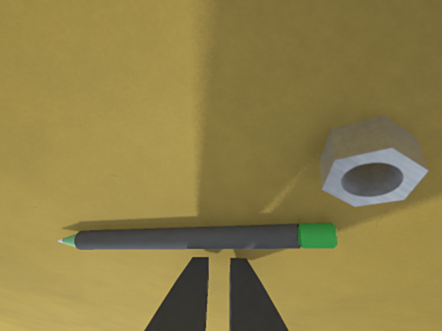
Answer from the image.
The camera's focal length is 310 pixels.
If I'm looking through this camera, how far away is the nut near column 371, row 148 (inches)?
Estimated at 2.1 inches.
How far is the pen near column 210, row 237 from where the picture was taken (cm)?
The depth is 9.6 centimetres.
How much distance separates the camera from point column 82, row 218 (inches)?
4.4 inches or so.
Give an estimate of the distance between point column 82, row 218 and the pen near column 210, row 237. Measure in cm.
It comes to 4.9 centimetres.
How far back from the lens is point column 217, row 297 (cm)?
Roughly 16.0 centimetres.
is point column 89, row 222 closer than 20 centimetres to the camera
yep
